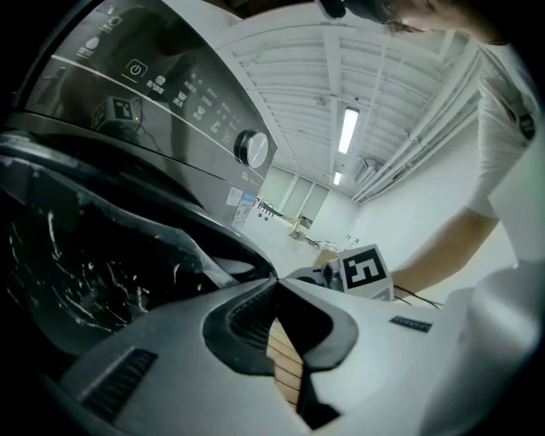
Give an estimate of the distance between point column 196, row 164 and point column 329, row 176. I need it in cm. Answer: 504.0 centimeters
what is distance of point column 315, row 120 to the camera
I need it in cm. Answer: 221.3 centimeters
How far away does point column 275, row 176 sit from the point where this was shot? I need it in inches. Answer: 221.9 inches
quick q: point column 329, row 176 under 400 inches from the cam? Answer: yep
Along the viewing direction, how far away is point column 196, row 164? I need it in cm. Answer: 14.1 centimeters
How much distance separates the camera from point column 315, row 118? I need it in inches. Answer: 85.1 inches
